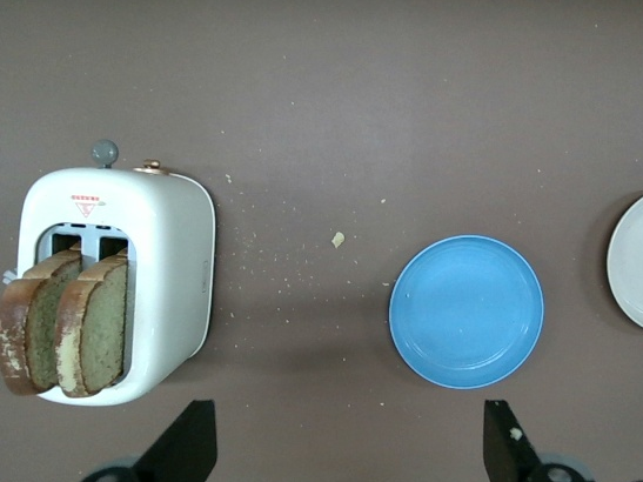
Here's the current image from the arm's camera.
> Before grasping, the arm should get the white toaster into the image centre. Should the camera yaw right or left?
Left
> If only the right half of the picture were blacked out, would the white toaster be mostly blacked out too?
No
